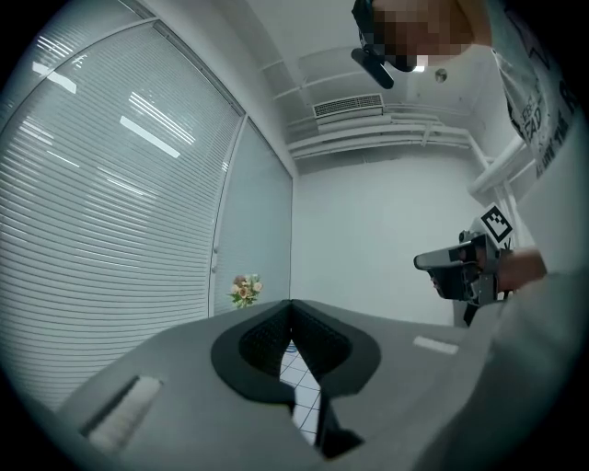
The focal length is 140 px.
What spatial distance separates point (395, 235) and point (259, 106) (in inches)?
86.79

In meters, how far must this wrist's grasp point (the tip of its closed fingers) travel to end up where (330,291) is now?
1.615

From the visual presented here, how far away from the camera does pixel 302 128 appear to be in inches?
79.20

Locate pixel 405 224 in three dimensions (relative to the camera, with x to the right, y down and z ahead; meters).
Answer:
(1.434, -0.124, 1.490)

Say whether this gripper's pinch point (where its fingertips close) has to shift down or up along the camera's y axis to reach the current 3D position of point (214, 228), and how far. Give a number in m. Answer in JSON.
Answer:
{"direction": "up", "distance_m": 0.082}

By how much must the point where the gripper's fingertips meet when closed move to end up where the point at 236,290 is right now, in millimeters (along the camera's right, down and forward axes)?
(-260, 197, 453)

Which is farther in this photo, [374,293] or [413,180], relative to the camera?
[413,180]

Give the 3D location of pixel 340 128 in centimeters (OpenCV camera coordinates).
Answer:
(67.6, -149.5, 162.9)

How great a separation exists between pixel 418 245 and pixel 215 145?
2.247 metres

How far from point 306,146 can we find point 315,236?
140.1cm

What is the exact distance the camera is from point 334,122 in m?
1.602

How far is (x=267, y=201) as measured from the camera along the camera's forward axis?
1.315 m

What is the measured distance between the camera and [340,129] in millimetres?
1642

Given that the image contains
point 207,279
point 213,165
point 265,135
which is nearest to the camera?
point 207,279

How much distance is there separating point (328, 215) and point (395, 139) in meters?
1.508

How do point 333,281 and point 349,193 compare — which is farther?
point 349,193

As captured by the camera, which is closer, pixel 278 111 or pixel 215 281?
pixel 215 281

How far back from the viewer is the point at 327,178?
207.7 centimetres

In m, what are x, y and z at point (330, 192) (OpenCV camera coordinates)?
(0.555, -0.606, 1.960)

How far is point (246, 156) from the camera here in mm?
1030

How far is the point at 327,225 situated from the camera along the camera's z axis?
1802 millimetres

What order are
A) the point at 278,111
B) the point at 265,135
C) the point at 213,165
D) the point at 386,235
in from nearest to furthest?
the point at 213,165 < the point at 265,135 < the point at 386,235 < the point at 278,111

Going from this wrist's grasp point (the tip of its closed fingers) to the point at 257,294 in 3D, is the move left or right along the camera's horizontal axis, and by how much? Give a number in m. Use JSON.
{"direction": "left", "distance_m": 0.180}

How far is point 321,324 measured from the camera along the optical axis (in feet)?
0.209

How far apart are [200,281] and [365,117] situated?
2.528 metres

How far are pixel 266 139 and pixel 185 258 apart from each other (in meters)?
1.386

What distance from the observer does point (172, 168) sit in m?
0.497
